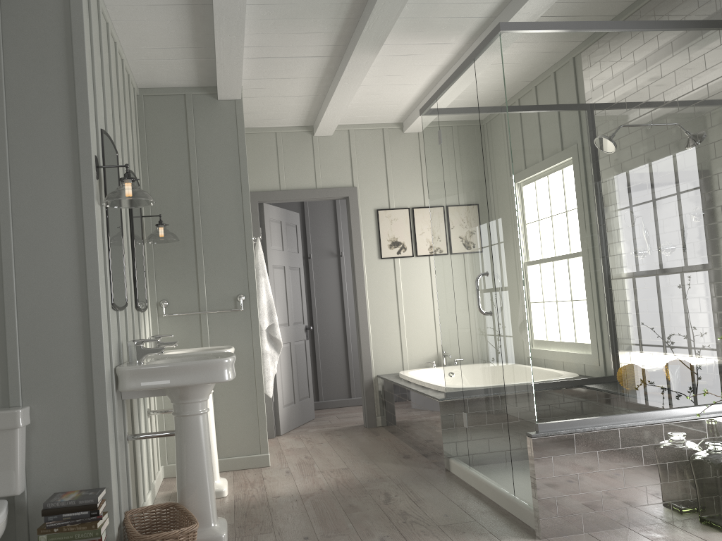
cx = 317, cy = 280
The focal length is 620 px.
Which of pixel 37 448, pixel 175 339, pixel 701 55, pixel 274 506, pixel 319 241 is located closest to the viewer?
pixel 37 448

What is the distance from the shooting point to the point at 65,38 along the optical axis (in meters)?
2.73

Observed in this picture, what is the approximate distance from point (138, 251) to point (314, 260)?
10.7 feet

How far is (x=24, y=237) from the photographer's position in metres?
2.65

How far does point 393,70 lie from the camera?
14.8 ft

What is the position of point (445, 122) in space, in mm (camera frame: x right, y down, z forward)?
(760, -929, 3678)

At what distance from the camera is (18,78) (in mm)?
2687

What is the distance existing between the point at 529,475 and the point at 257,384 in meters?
2.13

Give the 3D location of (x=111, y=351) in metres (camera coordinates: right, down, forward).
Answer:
(-0.93, 0.32, 2.82)

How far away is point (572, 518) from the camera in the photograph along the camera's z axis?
2.78m

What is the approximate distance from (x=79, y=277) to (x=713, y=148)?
3.04m

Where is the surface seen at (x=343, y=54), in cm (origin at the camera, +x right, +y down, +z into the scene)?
(17, -151, 417)

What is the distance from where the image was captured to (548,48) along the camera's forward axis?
9.66ft

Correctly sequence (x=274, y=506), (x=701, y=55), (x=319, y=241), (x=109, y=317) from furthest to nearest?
(x=319, y=241), (x=274, y=506), (x=701, y=55), (x=109, y=317)

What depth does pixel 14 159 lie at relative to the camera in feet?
8.74

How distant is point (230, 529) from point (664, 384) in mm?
2237

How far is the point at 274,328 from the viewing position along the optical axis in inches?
185

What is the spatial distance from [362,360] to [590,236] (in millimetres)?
2996

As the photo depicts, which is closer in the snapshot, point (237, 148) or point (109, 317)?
point (109, 317)

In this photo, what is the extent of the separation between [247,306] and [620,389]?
253cm

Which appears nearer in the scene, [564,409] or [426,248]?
[564,409]

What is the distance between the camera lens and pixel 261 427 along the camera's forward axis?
4476mm

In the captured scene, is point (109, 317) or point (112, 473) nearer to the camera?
point (112, 473)
